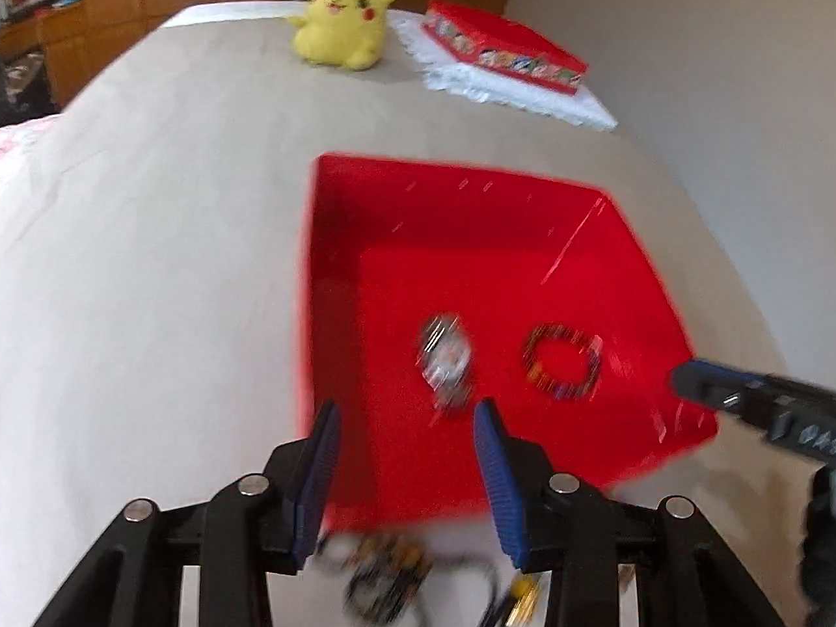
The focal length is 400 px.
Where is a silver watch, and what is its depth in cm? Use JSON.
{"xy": [445, 363], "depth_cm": 23.8}
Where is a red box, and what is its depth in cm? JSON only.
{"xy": [505, 45], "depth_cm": 50.7}
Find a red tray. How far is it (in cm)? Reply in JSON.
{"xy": [336, 253], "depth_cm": 29.4}
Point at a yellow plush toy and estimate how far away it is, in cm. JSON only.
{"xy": [342, 19], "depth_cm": 41.2}
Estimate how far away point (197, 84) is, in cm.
41.4
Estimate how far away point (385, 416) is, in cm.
23.0
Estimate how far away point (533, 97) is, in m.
0.53
